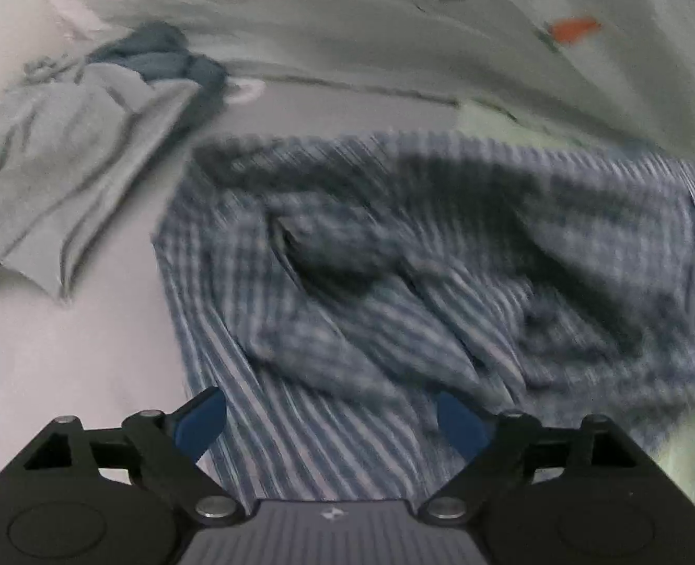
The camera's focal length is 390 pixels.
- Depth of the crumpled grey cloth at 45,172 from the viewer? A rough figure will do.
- Looks like 249 millimeters.
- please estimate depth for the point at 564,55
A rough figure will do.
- It's 306 millimeters away.
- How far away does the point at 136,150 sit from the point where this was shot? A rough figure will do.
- I'd estimate 285 millimeters.
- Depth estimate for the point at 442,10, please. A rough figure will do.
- 303 millimeters or so.
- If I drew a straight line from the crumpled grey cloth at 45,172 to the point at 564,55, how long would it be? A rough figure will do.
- I get 511 millimeters.
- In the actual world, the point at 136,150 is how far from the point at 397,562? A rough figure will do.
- Around 343 millimeters, point to point.
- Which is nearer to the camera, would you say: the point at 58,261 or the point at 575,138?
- The point at 58,261, it seems.
